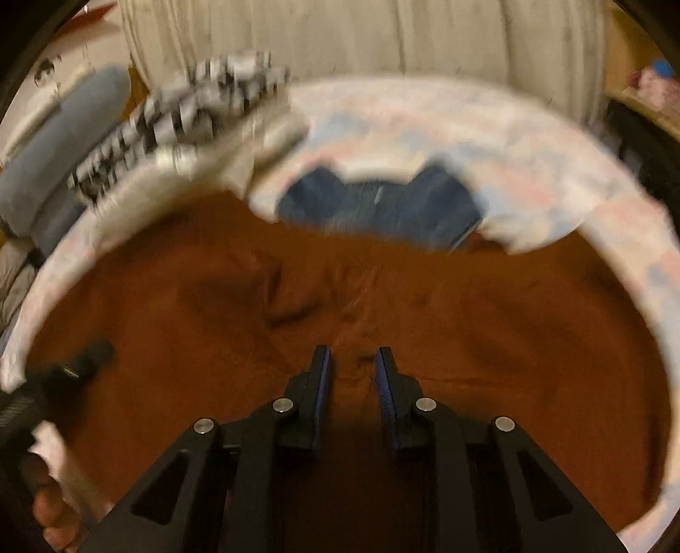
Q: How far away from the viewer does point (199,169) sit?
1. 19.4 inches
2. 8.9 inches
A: 2
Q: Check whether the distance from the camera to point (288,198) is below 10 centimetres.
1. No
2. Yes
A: 1
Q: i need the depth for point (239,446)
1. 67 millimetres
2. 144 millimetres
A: 1
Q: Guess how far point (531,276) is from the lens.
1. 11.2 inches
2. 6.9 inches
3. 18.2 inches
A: 2
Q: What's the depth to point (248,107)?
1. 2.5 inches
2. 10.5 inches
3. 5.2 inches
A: 2
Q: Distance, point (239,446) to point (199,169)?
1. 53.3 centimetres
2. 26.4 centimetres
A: 2
